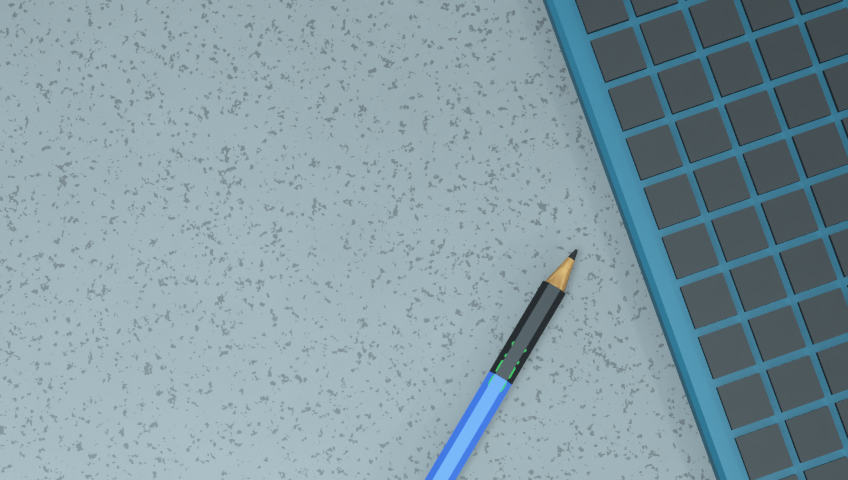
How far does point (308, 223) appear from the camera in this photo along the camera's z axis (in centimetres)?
75.2

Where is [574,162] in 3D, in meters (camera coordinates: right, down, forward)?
(0.055, -0.029, 0.755)

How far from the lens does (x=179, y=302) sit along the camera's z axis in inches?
29.49

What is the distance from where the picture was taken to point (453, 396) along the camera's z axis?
745mm

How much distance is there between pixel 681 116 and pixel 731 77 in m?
0.023

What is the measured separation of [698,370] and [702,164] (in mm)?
75

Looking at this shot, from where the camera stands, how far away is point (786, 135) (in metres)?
0.742

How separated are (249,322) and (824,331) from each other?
0.207 m

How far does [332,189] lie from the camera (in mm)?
754

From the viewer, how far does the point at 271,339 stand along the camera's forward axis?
0.747 meters

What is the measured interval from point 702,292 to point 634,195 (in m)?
0.043

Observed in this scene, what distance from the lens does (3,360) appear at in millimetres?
747

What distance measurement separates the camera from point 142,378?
0.746 metres

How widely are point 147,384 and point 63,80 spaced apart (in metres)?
0.117

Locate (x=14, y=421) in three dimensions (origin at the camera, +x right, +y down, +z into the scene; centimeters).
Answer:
(-14.9, 6.6, 74.4)

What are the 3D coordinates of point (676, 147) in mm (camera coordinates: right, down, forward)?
(91, -33, 738)

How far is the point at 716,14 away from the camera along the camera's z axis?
2.440 ft

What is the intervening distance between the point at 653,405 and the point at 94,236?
0.701 feet
